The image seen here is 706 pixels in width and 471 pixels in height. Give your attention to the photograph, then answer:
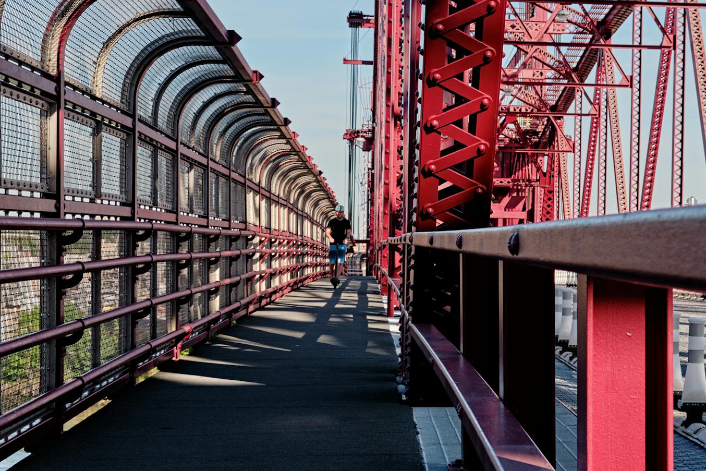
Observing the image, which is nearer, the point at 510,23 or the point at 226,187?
the point at 226,187

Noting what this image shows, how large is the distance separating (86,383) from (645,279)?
5.14 meters

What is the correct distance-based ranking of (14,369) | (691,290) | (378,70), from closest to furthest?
(691,290) → (14,369) → (378,70)

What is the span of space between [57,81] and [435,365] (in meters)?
3.02

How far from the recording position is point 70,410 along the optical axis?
17.6 ft

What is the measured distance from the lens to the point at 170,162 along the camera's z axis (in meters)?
8.68

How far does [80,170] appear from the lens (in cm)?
593

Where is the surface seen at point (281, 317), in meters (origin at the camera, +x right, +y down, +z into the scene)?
(-1.10, 1.28, 14.17)

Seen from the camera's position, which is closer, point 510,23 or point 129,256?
point 129,256

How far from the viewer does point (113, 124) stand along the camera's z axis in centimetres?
667

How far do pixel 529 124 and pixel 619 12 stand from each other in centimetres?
1081

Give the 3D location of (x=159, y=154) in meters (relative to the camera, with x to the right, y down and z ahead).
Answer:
(-1.74, -0.72, 8.25)

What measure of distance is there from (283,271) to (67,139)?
1409 cm

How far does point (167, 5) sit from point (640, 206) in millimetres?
24228

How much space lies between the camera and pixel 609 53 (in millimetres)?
27150

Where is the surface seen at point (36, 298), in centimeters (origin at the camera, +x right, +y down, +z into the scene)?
(-176, 35, 509)

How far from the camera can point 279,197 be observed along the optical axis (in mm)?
19186

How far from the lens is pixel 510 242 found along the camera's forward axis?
1.70 metres

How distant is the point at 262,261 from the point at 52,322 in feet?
34.0

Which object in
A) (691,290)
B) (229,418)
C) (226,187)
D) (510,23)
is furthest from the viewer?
(510,23)

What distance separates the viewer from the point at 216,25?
720 cm

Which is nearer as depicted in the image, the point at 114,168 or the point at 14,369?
the point at 14,369

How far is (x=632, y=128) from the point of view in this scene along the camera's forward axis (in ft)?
98.8
